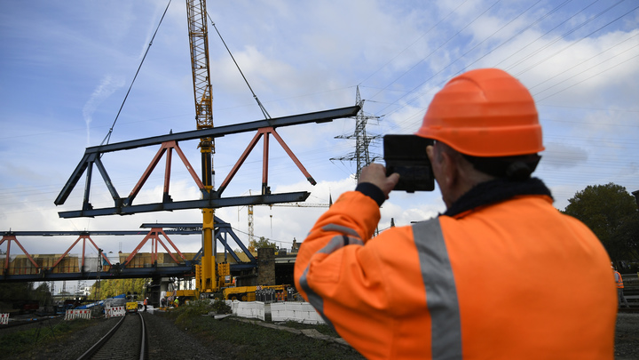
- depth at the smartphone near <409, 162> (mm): 1326
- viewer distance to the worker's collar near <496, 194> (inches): 42
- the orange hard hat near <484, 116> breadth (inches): 10
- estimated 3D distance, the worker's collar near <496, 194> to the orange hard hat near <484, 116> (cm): 17
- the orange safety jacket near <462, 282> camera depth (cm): 98
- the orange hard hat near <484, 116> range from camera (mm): 1114
